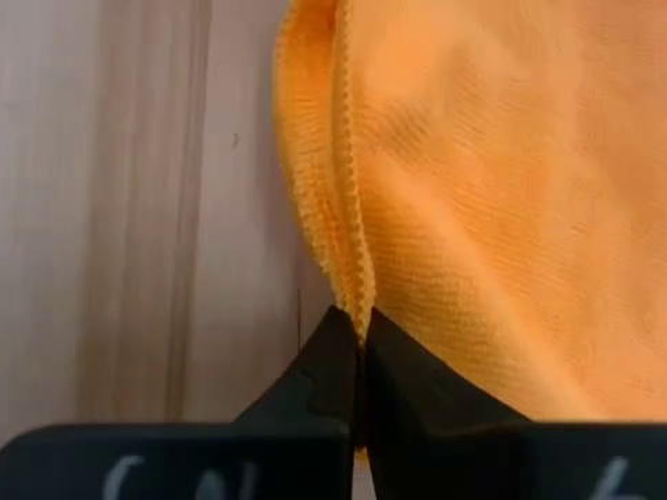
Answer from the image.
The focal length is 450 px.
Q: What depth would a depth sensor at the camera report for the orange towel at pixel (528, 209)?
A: 0.14 m.
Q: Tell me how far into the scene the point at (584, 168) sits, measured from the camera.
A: 0.15 m.
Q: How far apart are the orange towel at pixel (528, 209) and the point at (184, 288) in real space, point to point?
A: 0.10 m.
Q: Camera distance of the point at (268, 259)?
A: 0.11 m.
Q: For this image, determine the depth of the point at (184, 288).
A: 0.11 m.
